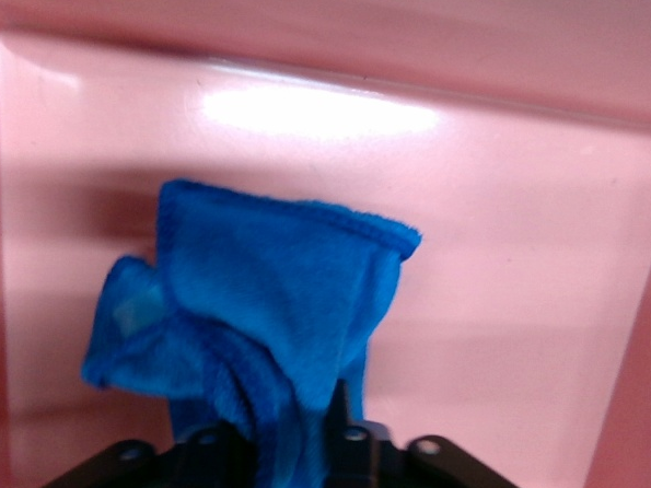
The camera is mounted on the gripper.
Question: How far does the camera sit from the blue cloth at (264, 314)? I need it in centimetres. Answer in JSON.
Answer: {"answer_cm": 13.1}

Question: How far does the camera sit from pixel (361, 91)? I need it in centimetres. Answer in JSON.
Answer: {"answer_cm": 17.0}

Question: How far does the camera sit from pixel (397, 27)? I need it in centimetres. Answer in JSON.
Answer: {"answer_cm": 12.4}

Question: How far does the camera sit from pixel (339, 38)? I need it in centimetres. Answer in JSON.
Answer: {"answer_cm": 13.6}

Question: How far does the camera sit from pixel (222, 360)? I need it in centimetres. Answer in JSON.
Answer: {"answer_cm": 12.5}

